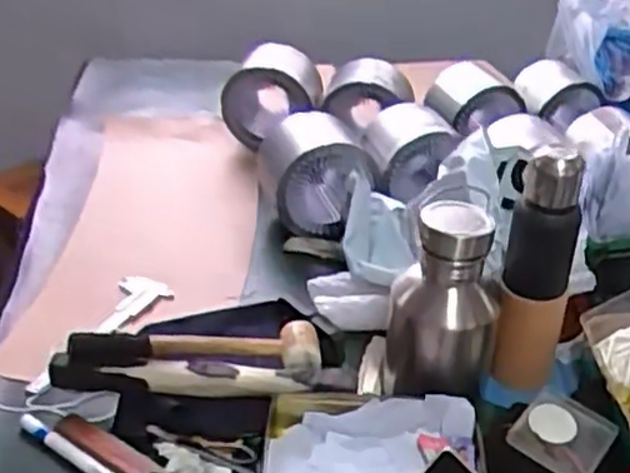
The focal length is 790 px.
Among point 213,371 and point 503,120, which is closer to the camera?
point 213,371

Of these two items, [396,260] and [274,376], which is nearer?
[274,376]

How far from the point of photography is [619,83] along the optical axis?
1410 millimetres

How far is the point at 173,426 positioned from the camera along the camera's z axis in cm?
86.3

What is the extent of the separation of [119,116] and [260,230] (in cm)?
48.1

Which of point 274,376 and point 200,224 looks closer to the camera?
point 274,376

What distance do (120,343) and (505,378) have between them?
459 mm

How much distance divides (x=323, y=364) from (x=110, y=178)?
0.669m

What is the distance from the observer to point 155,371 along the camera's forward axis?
2.901ft

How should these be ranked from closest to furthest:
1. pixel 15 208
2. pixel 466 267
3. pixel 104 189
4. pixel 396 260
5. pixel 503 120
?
pixel 466 267
pixel 396 260
pixel 503 120
pixel 104 189
pixel 15 208

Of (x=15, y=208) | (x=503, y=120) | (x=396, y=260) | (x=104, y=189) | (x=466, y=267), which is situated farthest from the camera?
(x=15, y=208)

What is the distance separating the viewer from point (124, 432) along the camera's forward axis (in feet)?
2.833

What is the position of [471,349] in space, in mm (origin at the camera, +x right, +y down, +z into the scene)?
(178, 128, 876)

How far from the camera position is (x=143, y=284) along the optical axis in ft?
3.727

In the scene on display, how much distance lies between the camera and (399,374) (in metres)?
0.942

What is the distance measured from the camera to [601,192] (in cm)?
97.9

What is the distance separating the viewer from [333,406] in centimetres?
84.1

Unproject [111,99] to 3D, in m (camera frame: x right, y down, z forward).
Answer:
(-0.380, -0.258, 1.629)

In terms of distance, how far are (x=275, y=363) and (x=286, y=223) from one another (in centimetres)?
34.4

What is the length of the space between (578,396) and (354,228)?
0.357m

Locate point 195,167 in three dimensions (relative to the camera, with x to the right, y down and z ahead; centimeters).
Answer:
(-19.8, -11.6, 142.6)

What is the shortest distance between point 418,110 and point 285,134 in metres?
0.213

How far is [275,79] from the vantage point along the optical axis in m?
1.405
